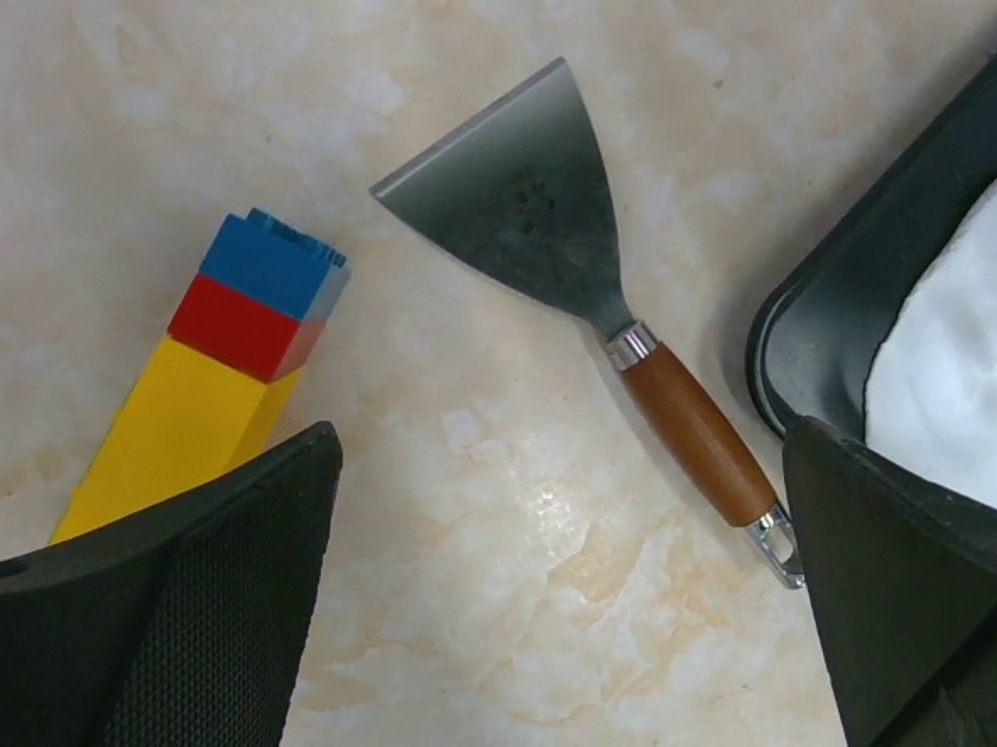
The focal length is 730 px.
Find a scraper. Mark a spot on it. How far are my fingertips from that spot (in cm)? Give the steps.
Where the fingertips would meet: pixel (566, 436), depth ≈ 14.9 cm
Scraper: pixel (523, 207), depth ≈ 28.0 cm
Ahead = object depth − fingertip depth = 28.0 − 14.9 = 13.1 cm
Right of the fingertips ≈ -1.7 cm
Down from the fingertips ≈ -7.1 cm
Total distance = √(ahead² + right² + down²) = √(13.1² + (-1.7)² + (-7.1)²) = 15.0 cm
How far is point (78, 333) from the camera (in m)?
0.257
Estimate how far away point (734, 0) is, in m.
0.296
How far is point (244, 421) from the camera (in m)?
0.209
